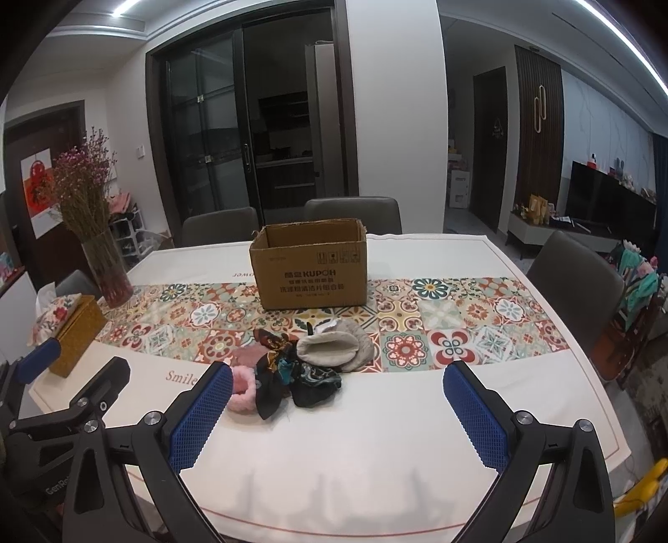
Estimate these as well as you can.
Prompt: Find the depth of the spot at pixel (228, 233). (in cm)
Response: 96.6 centimeters

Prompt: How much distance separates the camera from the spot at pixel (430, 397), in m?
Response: 0.358 meters

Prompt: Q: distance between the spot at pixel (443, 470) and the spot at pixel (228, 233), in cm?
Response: 102.9 centimeters

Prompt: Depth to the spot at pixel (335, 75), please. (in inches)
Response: 50.9 inches

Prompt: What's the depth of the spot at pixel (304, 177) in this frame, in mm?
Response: 3379 millimeters

